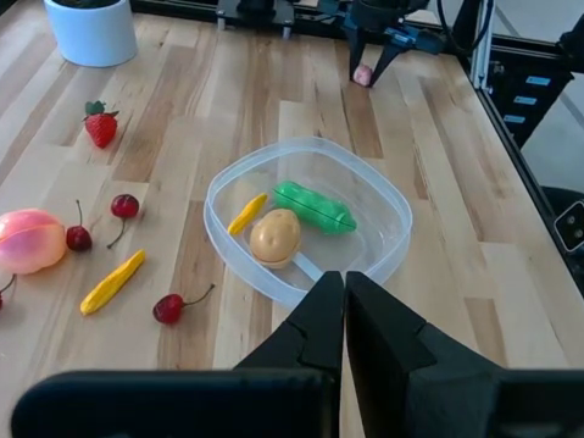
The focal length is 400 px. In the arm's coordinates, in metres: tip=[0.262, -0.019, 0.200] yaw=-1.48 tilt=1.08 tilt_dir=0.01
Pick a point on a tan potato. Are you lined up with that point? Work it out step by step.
Tan potato: at (276, 236)
Where the gripper would land if lowered straight down: below the picture
Error right in the picture ≈ -0.018 m
Error up in the picture ≈ 0.165 m
Picture right, in the arm's axes = (cos(yaw), sin(yaw)) = (cos(-1.48), sin(-1.48)) = (0.091, -0.996)
Picture up, in the arm's axes = (-sin(yaw), cos(yaw)) = (0.996, 0.091)
Move = error right · picture right + error up · picture up = -0.018 · (0.091, -0.996) + 0.165 · (0.996, 0.091) = (0.163, 0.033) m
New position = tip + move = (0.262, -0.019) + (0.163, 0.033) = (0.425, 0.014) m
Length of the move = √(0.163² + 0.033²) = 0.166 m
Lined up (within 0.02 m)? 0.166 ≥ 0.02, so no
